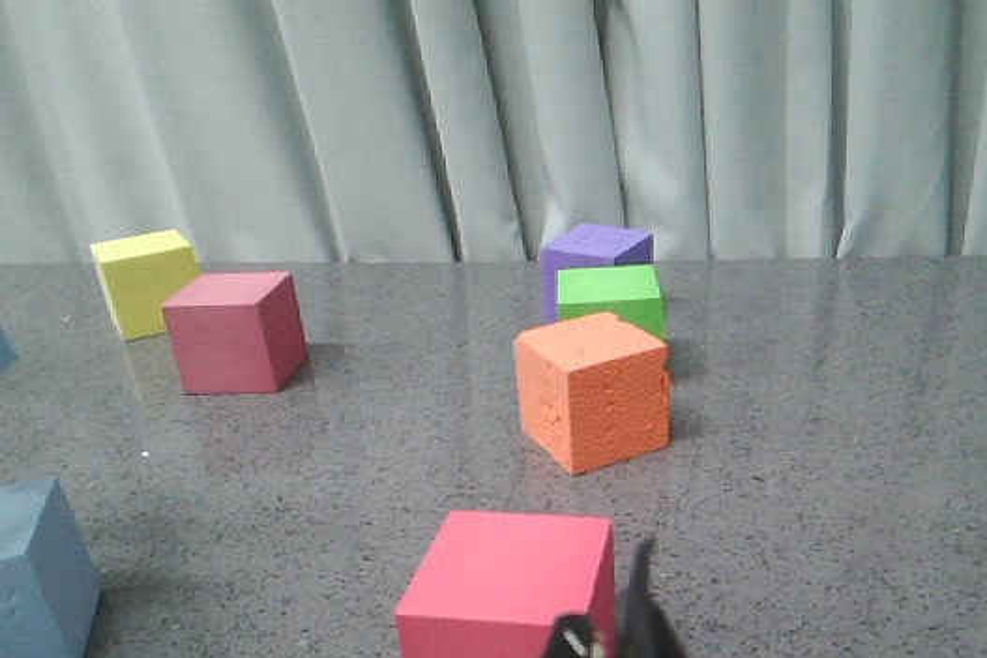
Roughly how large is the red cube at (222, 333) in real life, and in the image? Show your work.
Physical span ≈ 8.1 cm
Edges: (170, 336), (303, 330)
Apparent span = sqrt((303 - 170)^2 + (336 - 330)^2) = 133 px
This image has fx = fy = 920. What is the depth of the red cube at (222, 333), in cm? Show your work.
Distance from the camera = focal length * physical span / apparent span = 920 * 8.1 / 133 = 56.0 cm
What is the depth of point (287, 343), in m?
0.604
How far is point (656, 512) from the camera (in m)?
0.445
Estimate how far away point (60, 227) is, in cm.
86.0
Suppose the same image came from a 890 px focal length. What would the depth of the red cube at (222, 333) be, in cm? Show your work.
Distance from the camera = focal length * physical span / apparent span = 890 * 8.1 / 133 = 54.2 cm
